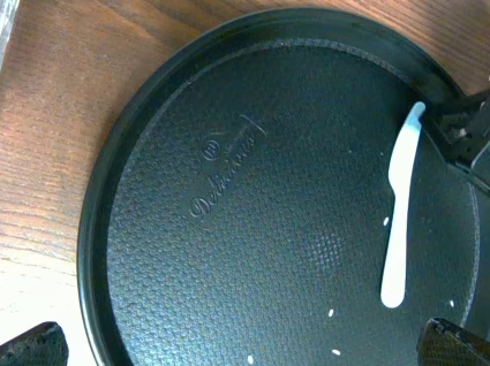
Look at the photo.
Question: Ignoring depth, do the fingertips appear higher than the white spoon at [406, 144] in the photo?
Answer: No.

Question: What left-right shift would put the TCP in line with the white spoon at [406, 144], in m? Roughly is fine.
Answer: Maybe 0.14 meters right.

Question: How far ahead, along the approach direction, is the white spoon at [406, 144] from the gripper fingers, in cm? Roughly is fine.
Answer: Roughly 23 centimeters ahead of the tips.

